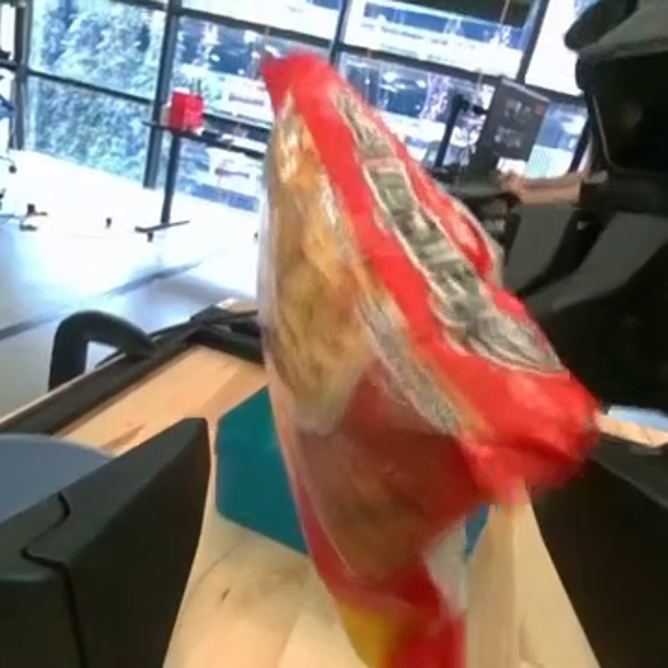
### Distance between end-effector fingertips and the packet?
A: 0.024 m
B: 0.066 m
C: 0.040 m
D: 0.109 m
A

